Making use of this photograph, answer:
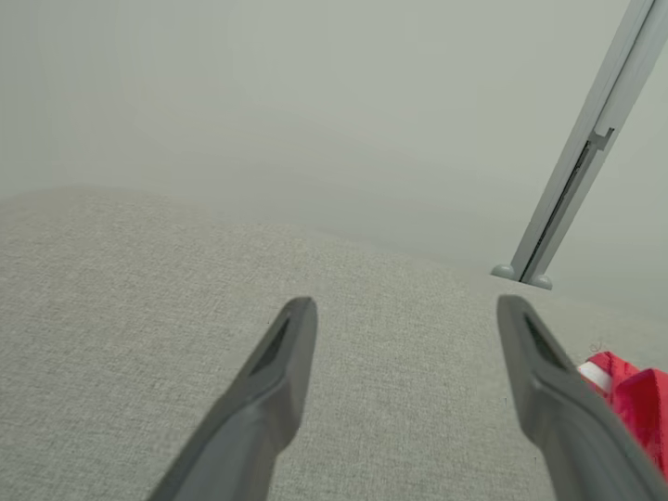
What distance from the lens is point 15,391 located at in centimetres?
22.3

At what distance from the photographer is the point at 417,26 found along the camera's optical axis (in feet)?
2.011

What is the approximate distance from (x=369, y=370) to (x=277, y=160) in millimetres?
519

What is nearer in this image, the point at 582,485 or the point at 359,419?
the point at 582,485

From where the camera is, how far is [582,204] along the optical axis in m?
0.669

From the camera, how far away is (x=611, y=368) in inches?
9.28

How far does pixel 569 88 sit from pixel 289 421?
677 mm

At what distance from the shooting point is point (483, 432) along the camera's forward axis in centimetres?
23.0

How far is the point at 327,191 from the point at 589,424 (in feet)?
2.244

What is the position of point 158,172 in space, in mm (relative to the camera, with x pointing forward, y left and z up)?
(768, 267, 120)

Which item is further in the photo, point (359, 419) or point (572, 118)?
point (572, 118)

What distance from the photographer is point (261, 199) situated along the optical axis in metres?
0.759

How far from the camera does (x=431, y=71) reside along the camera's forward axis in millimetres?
633

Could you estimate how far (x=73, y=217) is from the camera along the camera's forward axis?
38.4 centimetres

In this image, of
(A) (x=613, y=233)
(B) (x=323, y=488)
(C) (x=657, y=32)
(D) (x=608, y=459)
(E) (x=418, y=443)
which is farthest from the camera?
(A) (x=613, y=233)

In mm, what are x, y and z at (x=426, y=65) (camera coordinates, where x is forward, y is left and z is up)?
(631, -129, 257)

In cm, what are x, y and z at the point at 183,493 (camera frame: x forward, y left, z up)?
(6.8, 2.2, -3.5)

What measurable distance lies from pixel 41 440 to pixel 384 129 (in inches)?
22.63

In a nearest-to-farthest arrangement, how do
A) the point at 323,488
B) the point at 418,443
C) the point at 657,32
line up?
the point at 323,488, the point at 418,443, the point at 657,32

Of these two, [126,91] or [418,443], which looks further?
[126,91]

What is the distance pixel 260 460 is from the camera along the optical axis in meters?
0.076

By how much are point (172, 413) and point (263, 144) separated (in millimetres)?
552

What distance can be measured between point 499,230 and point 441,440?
55.2 centimetres
